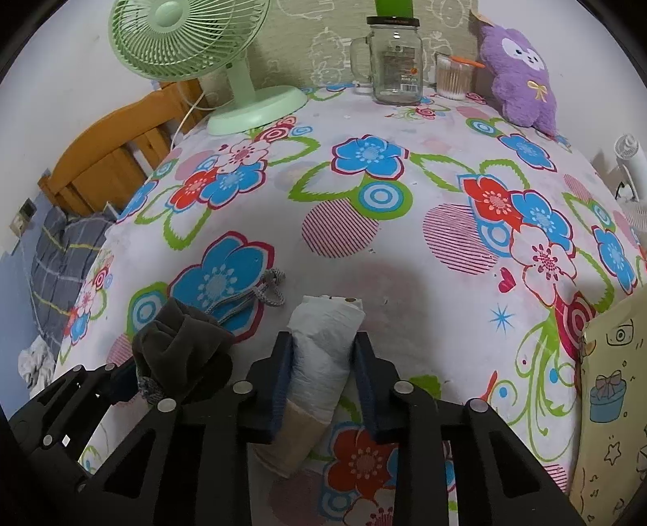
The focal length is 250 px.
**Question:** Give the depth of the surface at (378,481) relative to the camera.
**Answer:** About 3.2 inches.

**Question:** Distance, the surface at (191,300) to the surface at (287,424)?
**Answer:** About 4.3 inches.

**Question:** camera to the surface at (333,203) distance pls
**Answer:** About 7.4 inches.

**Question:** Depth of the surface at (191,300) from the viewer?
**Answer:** About 6.2 inches.

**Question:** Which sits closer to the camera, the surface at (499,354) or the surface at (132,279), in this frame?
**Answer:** The surface at (499,354).

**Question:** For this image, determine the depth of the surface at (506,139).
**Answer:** About 9.1 inches.

